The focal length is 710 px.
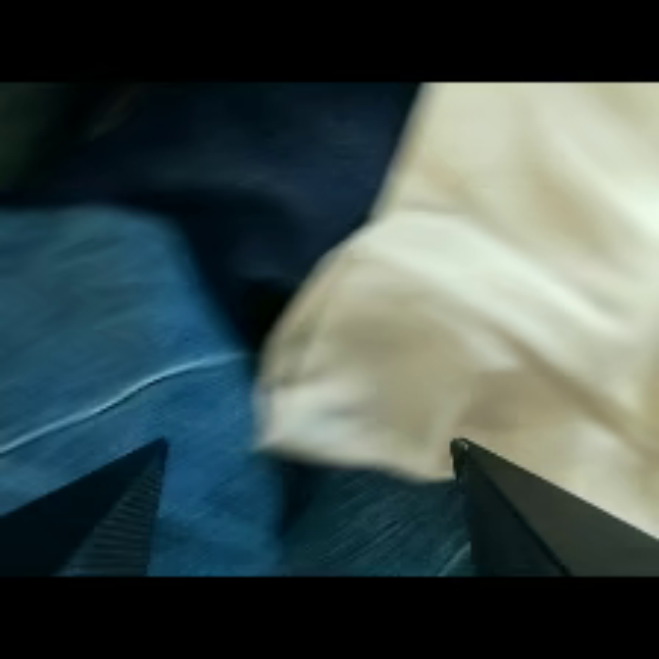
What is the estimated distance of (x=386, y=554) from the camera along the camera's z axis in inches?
8.67

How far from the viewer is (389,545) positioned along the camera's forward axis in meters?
0.221
